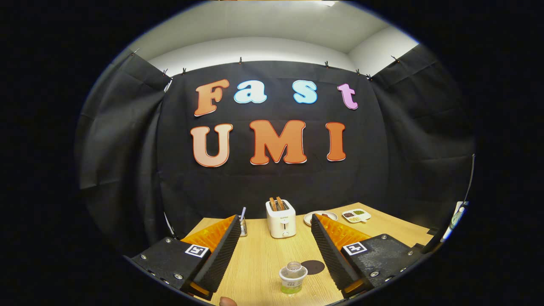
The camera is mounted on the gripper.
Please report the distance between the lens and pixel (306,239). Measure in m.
about 0.536 metres

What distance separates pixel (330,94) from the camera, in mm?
about 979 millimetres

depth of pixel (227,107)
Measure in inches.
about 33.2 inches

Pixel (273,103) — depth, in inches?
about 34.9 inches

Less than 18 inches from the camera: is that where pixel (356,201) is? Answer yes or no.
no

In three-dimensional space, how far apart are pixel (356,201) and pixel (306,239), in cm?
about 65.9 centimetres

